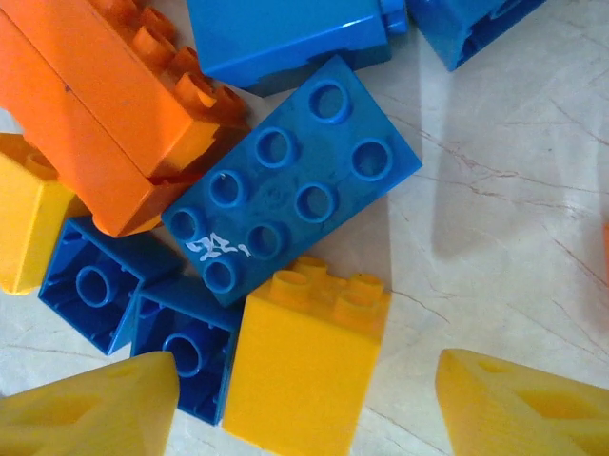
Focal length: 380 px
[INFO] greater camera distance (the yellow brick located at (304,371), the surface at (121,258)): The surface at (121,258).
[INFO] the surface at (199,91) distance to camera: 0.09 meters.
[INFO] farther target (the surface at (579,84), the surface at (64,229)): The surface at (64,229).
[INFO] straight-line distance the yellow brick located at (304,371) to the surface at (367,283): 0.03 meters.
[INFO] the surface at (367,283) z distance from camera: 0.10 meters.
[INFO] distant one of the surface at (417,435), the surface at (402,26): The surface at (417,435).
